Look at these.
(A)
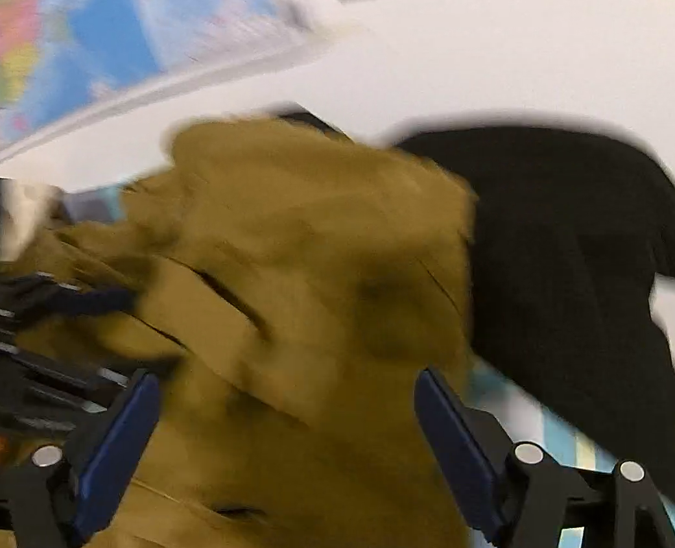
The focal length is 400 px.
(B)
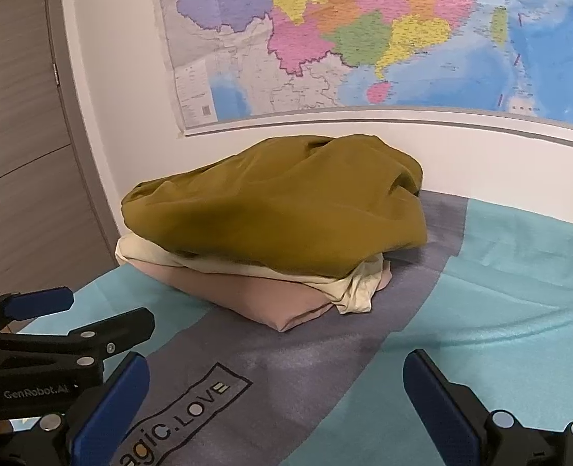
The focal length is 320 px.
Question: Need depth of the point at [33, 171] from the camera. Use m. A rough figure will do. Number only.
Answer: 1.01

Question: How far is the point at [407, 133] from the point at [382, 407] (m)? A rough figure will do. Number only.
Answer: 0.33

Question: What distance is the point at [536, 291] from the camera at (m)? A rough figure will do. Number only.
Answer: 0.24

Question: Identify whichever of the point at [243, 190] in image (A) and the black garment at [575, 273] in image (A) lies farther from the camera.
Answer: point at [243, 190] in image (A)

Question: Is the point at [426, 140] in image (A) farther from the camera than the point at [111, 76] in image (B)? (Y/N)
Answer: N.

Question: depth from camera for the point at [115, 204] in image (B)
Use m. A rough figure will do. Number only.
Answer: 1.30

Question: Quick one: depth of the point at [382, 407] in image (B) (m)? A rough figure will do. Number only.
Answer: 0.18

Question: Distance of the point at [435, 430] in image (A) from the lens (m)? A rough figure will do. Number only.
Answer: 0.10

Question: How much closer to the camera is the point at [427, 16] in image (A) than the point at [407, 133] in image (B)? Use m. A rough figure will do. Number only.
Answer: 0.13

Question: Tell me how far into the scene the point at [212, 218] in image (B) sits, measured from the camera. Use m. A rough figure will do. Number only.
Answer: 0.27

